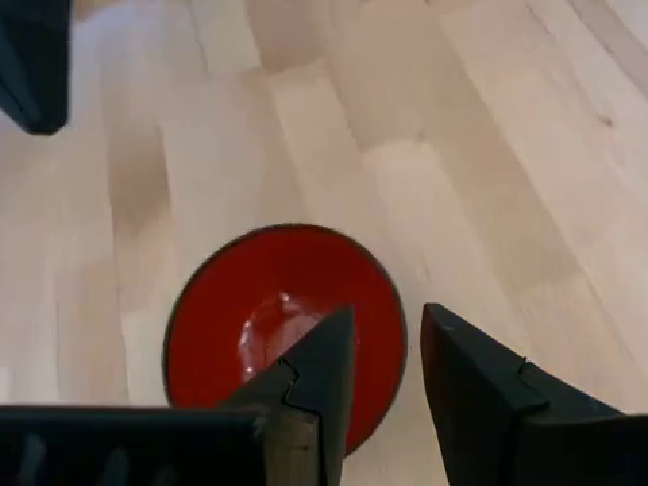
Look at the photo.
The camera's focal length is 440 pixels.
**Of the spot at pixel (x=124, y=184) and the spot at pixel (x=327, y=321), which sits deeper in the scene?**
The spot at pixel (x=124, y=184)

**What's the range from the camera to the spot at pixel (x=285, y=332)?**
22.6 cm

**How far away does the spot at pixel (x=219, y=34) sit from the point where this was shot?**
37.2 cm

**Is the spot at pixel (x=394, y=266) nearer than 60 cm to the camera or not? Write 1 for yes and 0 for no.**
1

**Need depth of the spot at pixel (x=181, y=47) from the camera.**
37.6 cm

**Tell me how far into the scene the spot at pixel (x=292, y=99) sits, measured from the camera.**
32.9 cm

